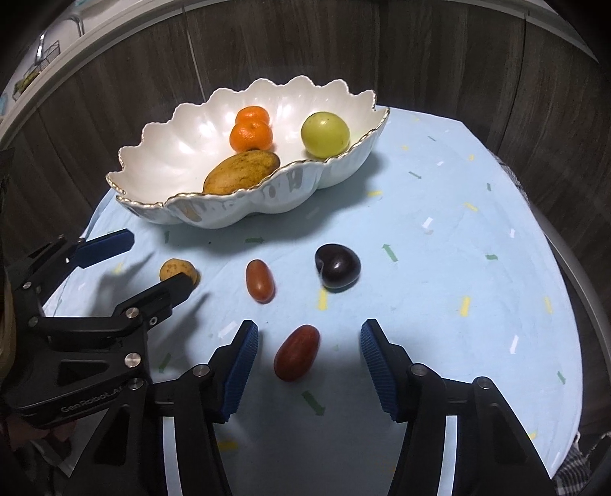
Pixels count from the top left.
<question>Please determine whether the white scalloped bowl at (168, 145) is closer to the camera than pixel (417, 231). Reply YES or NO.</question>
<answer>NO</answer>
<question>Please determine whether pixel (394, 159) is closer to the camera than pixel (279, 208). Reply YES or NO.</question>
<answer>NO</answer>
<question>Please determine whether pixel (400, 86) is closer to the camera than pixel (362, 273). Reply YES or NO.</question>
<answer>NO</answer>
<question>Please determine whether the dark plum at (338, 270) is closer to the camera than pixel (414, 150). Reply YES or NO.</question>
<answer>YES</answer>
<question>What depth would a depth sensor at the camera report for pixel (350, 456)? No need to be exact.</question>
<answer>9 centimeters</answer>
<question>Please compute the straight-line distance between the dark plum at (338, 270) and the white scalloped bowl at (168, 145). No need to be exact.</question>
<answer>27 centimeters</answer>
